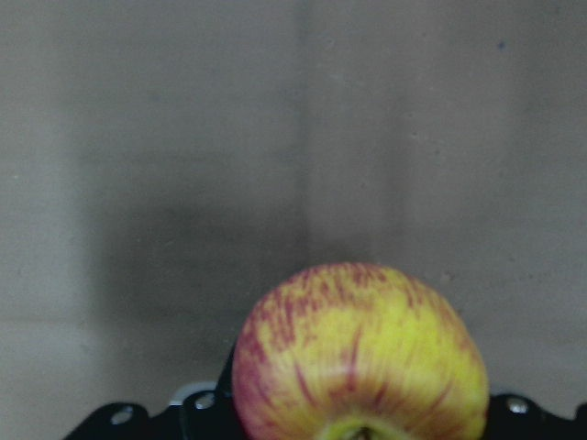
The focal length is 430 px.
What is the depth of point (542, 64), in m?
0.135
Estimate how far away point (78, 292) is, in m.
0.163
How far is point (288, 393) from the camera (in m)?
0.095
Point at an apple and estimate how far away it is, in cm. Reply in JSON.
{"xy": [351, 352], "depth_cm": 9.5}
